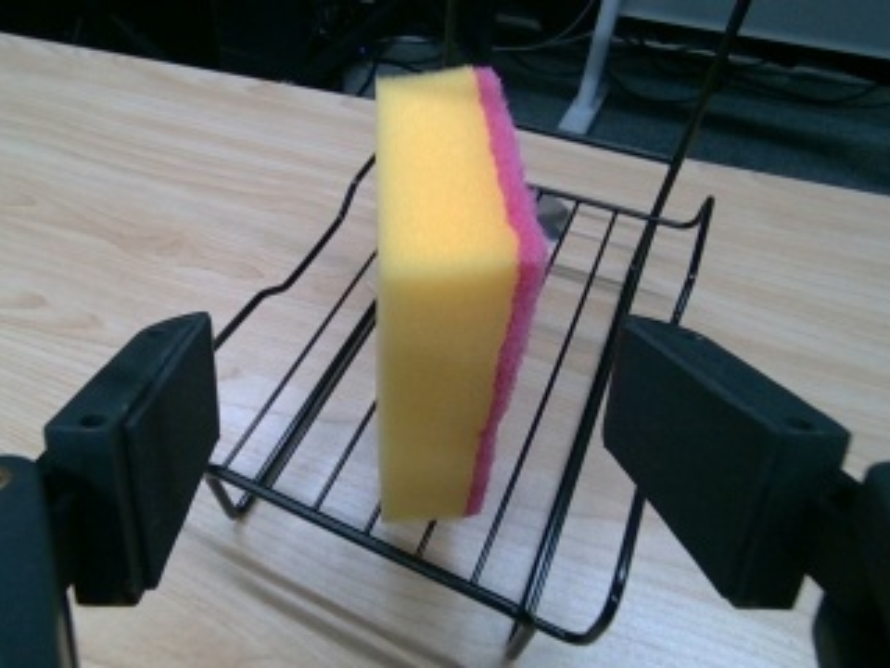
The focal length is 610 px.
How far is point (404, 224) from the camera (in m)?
0.114
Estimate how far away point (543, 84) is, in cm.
161.1
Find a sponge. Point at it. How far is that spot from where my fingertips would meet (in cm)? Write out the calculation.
Where the fingertips would meet: pixel (411, 369), depth ≈ 11.2 cm
Sponge: pixel (460, 243), depth ≈ 10.9 cm
Ahead = object depth - fingertip depth = 10.9 - 11.2 = -0.3 cm
Right of the fingertips ≈ 0.9 cm
Down from the fingertips ≈ -2.3 cm
Total distance = √(ahead² + right² + down²) = √((-0.3)² + 0.9² + (-2.3)²) = 2.5 cm
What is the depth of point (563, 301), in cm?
29.1
